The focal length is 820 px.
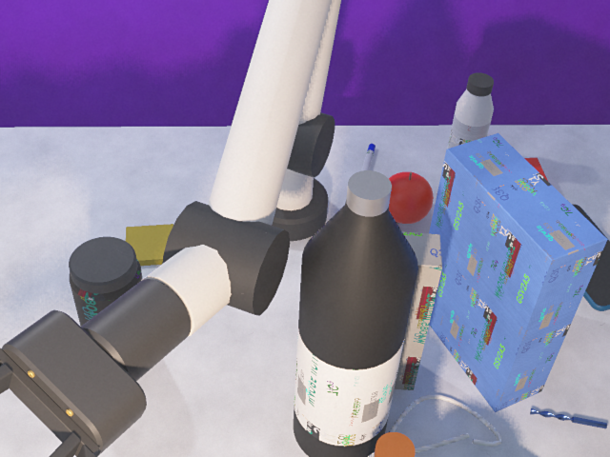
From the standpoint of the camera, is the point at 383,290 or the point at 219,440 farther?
the point at 219,440

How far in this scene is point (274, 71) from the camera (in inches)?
26.20

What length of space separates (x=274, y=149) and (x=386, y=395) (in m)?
0.229

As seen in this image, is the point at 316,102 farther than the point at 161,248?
No

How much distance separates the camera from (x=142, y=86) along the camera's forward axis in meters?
1.249

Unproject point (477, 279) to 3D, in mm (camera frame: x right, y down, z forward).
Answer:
(159, 47, 755)

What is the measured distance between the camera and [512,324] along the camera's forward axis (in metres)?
0.725

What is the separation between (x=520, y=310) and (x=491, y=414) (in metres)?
0.145

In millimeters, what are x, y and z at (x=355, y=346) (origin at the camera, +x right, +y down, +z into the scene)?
(39, 89, 621)

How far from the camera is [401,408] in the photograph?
0.801 m

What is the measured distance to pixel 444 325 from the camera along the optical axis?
84.2 centimetres

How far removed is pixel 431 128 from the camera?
1.113 metres

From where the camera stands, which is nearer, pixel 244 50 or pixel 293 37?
pixel 293 37

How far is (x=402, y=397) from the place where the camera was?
0.810 meters

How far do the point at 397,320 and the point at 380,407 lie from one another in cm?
11.8

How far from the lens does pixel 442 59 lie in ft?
4.086

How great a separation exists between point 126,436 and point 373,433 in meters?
0.231
